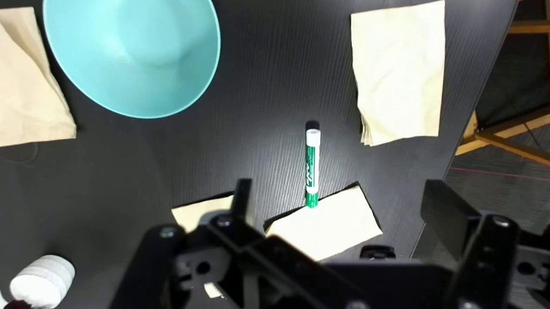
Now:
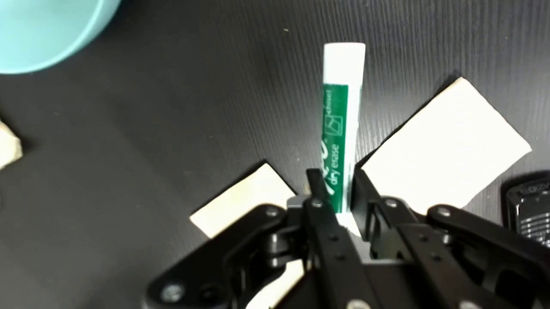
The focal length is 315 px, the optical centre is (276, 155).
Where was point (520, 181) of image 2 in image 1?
[373, 248]
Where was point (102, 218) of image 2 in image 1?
[109, 191]
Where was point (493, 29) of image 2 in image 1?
[380, 168]
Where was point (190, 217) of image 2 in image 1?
[172, 209]
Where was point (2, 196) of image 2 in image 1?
[41, 155]
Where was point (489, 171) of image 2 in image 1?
[358, 237]
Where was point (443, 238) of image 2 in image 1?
on the gripper
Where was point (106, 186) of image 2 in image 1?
[123, 173]
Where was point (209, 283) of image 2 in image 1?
on the gripper
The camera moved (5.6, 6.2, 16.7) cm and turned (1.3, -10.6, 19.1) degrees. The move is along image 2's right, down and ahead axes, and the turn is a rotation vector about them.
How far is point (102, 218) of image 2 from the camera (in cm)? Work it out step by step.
Match in image 1: (109, 191)
Lens distortion: small
With the camera's turn undone = (109, 191) rotated by (-1.3, 10.6, -19.1) degrees = (196, 235)
Disparity in x = 196 - 102 = 94 px
Pixels from centre = 196 - 276 = -80 px
Depth = (focal length · move right - pixels from centre · move ahead) / disparity = (315 · 5.6 - (-80) · 16.7) / 94 = (1764 - (-1336)) / 94 = 3100 / 94 = 33.0 cm
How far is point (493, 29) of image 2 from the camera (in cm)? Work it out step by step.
Match in image 1: (380, 168)
Lens distortion: small
With the camera's turn undone = (380, 168) rotated by (-1.3, 10.6, -19.1) degrees = (448, 129)
Disparity in y = 129 - 29 = 100 px
Pixels from centre = 129 - 155 = -26 px
Depth = (focal length · move down - pixels from centre · move ahead) / disparity = (315 · 6.2 - (-26) · 16.7) / 100 = (1953 - (-434.2)) / 100 = 2387.2 / 100 = 23.9 cm
